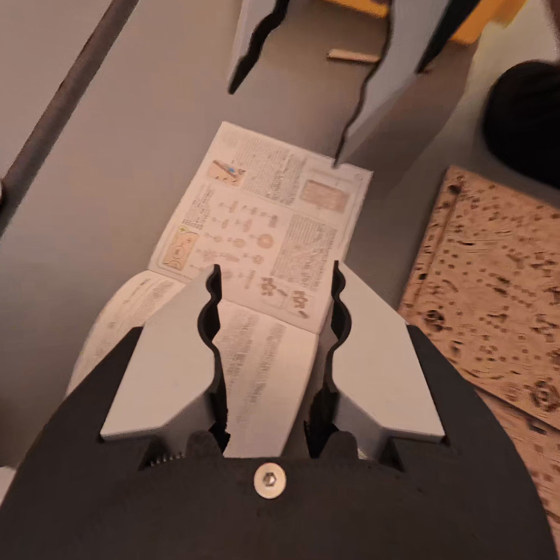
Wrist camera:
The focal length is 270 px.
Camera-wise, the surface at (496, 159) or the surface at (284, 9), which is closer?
the surface at (284, 9)
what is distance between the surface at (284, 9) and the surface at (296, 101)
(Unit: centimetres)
11.0 cm
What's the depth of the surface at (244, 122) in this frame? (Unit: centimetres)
25.8 cm
